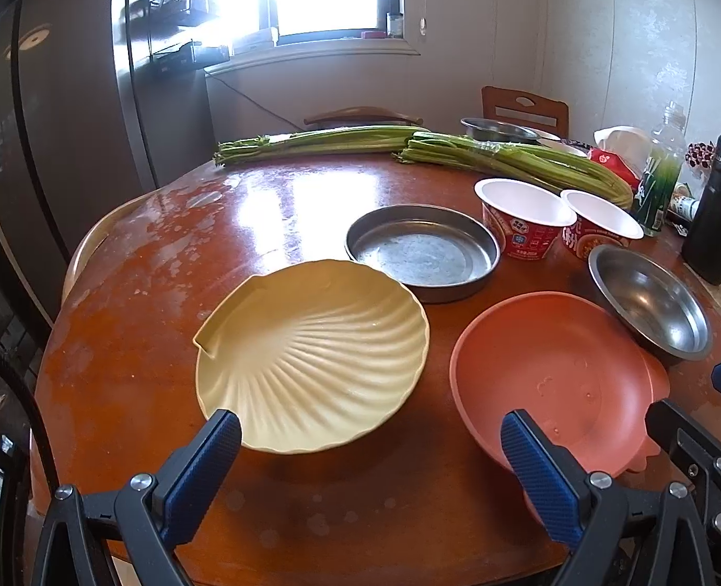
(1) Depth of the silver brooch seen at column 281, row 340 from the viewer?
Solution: I can't answer that: there isn't a silver brooch in the photo.
(2) Which is further into the scene, the surface at column 434, row 122 or the surface at column 290, row 279?
Solution: the surface at column 434, row 122
(3) Distance of the surface at column 490, row 410 from the lens?
Solution: around 16.3cm
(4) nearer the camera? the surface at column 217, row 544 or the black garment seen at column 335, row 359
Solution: I don't see a black garment.
(5) Give the pixel coordinates of the shell plate.
Solution: column 314, row 358
